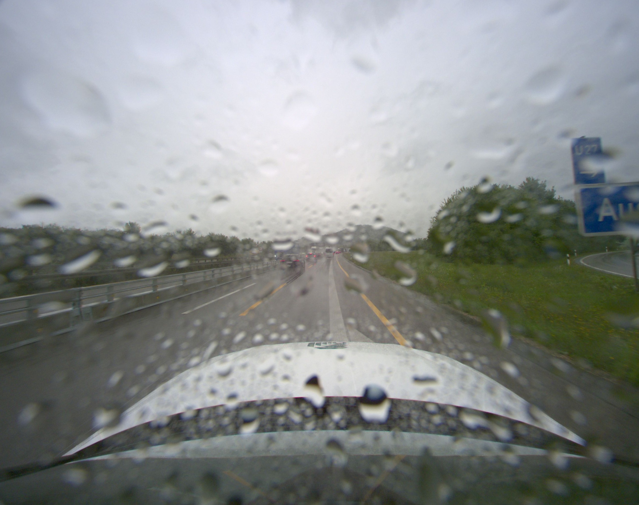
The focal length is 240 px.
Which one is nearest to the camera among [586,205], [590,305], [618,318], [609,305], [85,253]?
[586,205]

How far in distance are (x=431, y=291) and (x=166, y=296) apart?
29.3 ft

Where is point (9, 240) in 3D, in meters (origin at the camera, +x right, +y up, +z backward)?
(-39.01, 1.35, -29.70)

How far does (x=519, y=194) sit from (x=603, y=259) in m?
1.89

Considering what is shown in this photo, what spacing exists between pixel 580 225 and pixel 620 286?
7342mm

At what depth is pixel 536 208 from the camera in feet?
16.1

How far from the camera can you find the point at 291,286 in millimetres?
18906

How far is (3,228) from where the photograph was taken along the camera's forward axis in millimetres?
30046

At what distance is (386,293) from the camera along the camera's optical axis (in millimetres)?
8564

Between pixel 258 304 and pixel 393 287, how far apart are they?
18.3 ft

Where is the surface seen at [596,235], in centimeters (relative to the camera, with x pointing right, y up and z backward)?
(507, 29, -446)

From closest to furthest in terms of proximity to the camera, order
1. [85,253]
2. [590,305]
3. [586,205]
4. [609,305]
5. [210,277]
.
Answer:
1. [586,205]
2. [590,305]
3. [609,305]
4. [210,277]
5. [85,253]

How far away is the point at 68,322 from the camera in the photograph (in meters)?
4.79

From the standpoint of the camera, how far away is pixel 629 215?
174 inches

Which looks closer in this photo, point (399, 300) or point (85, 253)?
point (399, 300)

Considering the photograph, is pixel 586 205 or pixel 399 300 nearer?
pixel 586 205

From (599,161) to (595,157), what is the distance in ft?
0.32

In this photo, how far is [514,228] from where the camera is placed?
200 inches

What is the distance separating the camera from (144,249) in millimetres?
48747

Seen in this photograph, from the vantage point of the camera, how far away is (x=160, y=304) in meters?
7.36

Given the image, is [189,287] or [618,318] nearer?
[618,318]

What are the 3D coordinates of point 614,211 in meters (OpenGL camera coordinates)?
(5.40, 0.73, -4.44)

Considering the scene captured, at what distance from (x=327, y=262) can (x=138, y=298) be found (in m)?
43.8
